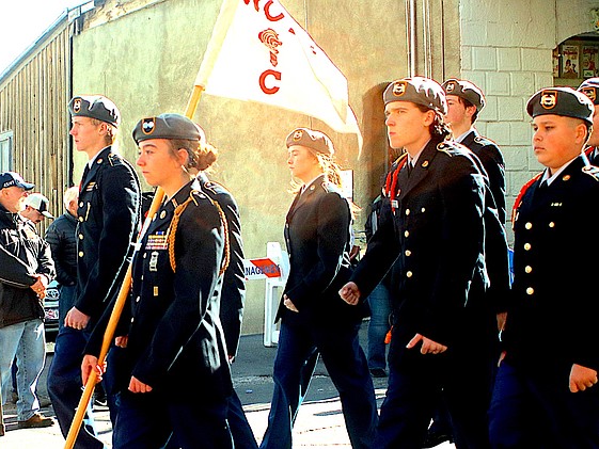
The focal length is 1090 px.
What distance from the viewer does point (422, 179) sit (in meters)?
4.90

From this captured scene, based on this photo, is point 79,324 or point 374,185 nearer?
point 79,324

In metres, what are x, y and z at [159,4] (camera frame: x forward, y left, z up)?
(16.42, 2.11, 3.31)

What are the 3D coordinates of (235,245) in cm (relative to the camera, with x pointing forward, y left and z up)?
(507, 30, -10)

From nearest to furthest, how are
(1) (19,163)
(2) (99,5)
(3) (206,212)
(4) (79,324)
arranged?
1. (3) (206,212)
2. (4) (79,324)
3. (2) (99,5)
4. (1) (19,163)

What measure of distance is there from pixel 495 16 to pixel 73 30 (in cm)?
1000

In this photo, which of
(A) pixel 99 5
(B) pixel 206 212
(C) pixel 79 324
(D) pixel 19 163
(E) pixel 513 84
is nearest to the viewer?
(B) pixel 206 212

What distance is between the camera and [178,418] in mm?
4484

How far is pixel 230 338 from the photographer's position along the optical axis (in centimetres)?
575

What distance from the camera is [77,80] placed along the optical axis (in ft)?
63.0

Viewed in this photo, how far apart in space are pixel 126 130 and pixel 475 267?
1323 centimetres

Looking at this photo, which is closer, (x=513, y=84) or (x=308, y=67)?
(x=308, y=67)

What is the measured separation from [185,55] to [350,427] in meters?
10.5

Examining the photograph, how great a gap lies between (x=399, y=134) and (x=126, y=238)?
1514 millimetres

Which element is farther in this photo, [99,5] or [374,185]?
[99,5]

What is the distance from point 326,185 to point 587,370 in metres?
2.45

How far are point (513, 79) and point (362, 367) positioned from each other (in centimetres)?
608

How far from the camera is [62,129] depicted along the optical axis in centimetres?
1982

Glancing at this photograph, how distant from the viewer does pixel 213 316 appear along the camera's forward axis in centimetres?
465

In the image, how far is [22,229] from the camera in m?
8.82

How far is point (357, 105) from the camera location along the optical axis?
43.4 ft

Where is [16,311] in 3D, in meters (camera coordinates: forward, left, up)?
(8.46, 2.19, -0.68)

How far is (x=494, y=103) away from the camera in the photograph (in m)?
11.3
